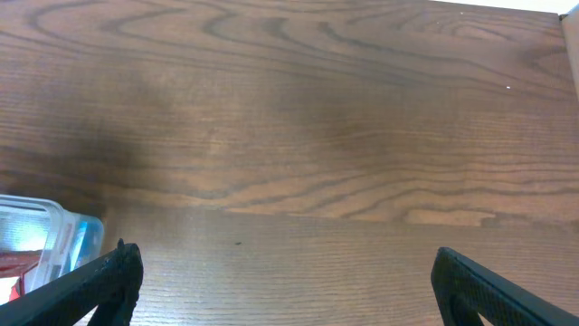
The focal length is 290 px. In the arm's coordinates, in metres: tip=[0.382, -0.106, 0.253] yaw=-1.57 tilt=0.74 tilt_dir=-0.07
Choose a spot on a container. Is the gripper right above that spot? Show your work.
Container: pixel (39, 225)
Going straight down, the gripper lands at: (272, 258)
Error right in the picture ≈ -0.237 m
Error up in the picture ≈ 0.029 m
Picture right, in the arm's axes = (cos(yaw), sin(yaw)) = (cos(-1.57), sin(-1.57)) = (0.001, -1.000)
Picture up, in the arm's axes = (-sin(yaw), cos(yaw)) = (1.000, 0.001)
Move = error right × picture right + error up × picture up = -0.237 × (0.001, -1.000) + 0.029 × (1.000, 0.001) = (0.029, 0.237) m
Goal = tip + move = (0.382, -0.106) + (0.029, 0.237) = (0.411, 0.131) m
Distance to move = √(0.029² + 0.237²) = 0.239 m
Lined up (within 0.02 m)? 0.239 ≥ 0.02, so no
